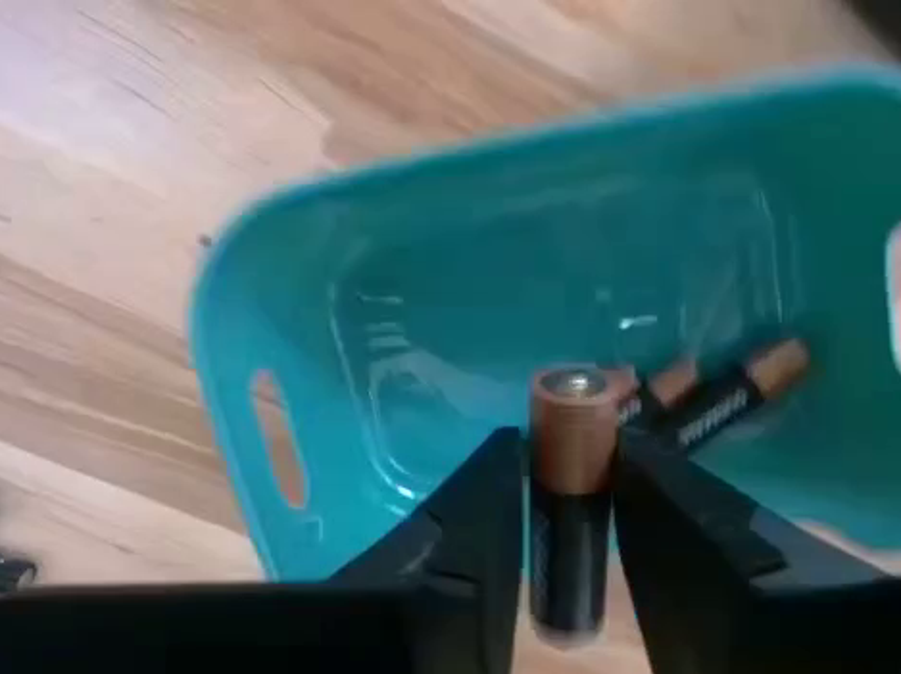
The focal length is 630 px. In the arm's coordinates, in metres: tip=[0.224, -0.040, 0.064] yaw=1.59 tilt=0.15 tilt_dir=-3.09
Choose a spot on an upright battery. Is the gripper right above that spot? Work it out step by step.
Upright battery: pixel (565, 504)
Spot straight below the gripper: (579, 454)
Offset right in the image ≈ -0.003 m
Offset up in the image ≈ -0.002 m
Image right, in the arm's axes = (cos(yaw), sin(yaw)) = (cos(1.59), sin(1.59)) = (-0.019, 1.000)
Image up, in the arm's axes = (-sin(yaw), cos(yaw)) = (-1.000, -0.019)
Move = offset right × image right + offset up × image up = -0.003 × (-0.019, 1.000) + (-0.002) × (-1.000, -0.019) = (0.002, -0.003) m
Target = tip + move = (0.224, -0.040) + (0.002, -0.003) = (0.226, -0.043) m
Length of the move = √(0.002² + (-0.003)²) = 0.004 m
Lined up (within 0.02 m)? 0.004 < 0.02, so yes
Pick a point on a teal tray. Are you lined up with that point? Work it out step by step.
Teal tray: pixel (387, 250)
Spot straight below the gripper: (579, 454)
Offset right in the image ≈ -0.047 m
Offset up in the image ≈ 0.031 m
Image right, in the arm's axes = (cos(yaw), sin(yaw)) = (cos(1.59), sin(1.59)) = (-0.019, 1.000)
Image up, in the arm's axes = (-sin(yaw), cos(yaw)) = (-1.000, -0.019)
Move = offset right × image right + offset up × image up = -0.047 × (-0.019, 1.000) + 0.031 × (-1.000, -0.019) = (-0.030, -0.048) m
Target = tip + move = (0.224, -0.040) + (-0.030, -0.048) = (0.194, -0.088) m
Length of the move = √((-0.030)² + (-0.048)²) = 0.057 m
Lined up (within 0.02 m)? 0.057 ≥ 0.02, so no
